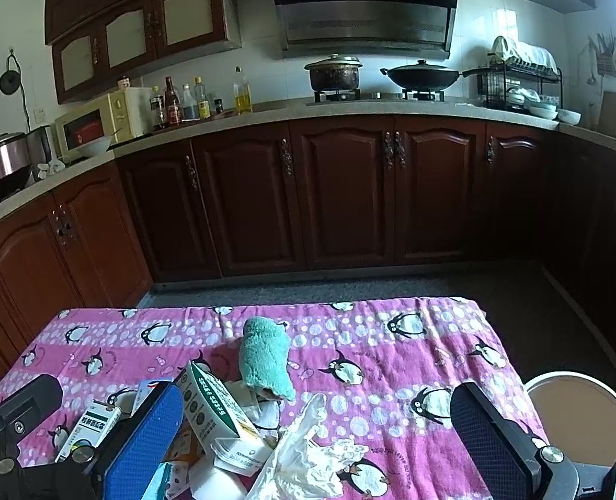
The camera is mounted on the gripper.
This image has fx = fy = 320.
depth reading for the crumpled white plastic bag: 21.2 cm
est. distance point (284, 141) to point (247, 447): 117.1 cm
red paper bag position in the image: No red paper bag in this image
